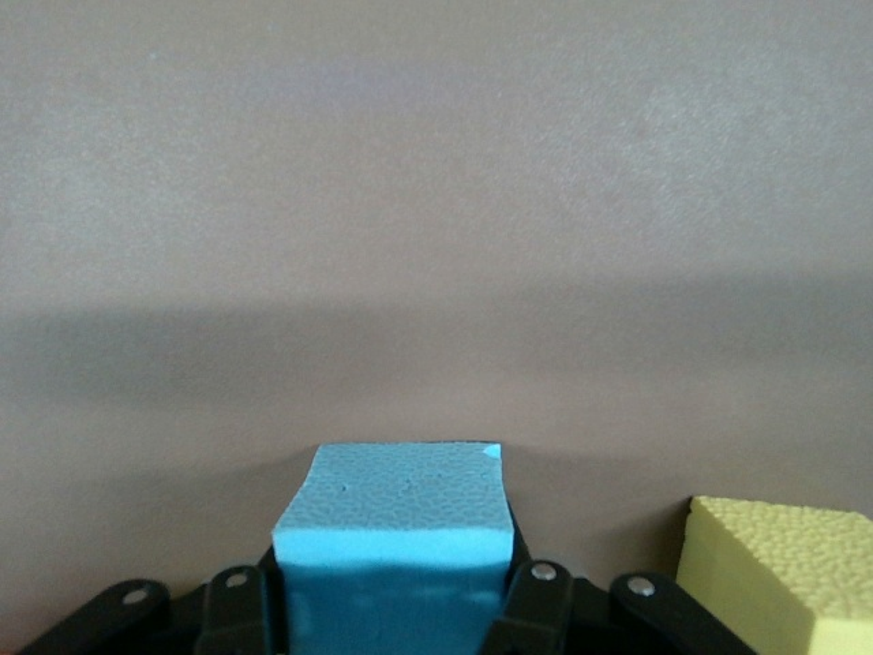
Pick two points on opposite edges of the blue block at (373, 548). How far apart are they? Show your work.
Actual span ≈ 5.3 cm
Edge pixels: (274, 548), (512, 548)
Apparent span = 512 − 274 = 238 px
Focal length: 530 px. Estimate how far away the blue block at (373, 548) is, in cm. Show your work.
Distance = focal length × actual span / apparent span = 530 × 5.3 / 238 = 11.8 cm
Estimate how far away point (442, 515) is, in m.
0.123
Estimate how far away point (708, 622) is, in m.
0.096
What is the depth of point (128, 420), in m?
0.172
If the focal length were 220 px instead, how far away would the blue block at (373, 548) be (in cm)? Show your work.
Distance = focal length × actual span / apparent span = 220 × 5.3 / 238 = 4.9 cm
